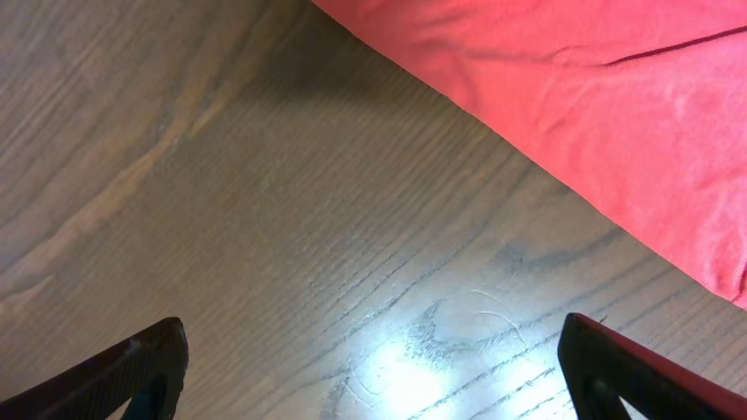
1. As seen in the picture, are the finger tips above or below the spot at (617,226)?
below
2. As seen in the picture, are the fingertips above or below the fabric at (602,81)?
below
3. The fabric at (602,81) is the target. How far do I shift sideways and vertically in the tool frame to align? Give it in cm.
right: 13.0 centimeters, up: 4.9 centimeters
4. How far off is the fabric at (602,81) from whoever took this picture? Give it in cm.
21.1 centimeters
